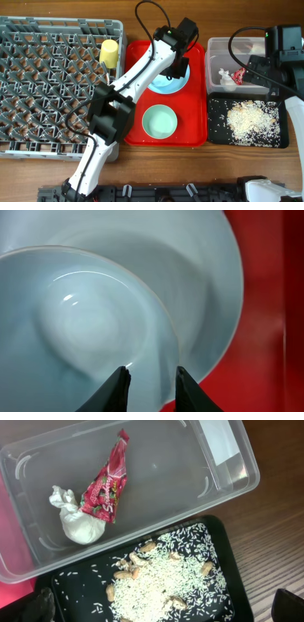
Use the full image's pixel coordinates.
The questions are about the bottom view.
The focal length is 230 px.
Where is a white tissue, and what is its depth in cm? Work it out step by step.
Location: (77, 519)
Edge pixels: (50, 496), (97, 539)
Size in pixels = √((97 - 50)² + (539 - 496)²) = 64 px
Physical size ≈ 8.6 cm
Depth = focal length × physical size / size in pixels = 230 × 8.6 / 64 = 30.9 cm
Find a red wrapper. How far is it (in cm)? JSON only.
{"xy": [107, 484], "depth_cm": 31.8}
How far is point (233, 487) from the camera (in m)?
0.338
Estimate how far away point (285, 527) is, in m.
0.396
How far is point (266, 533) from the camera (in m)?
0.388
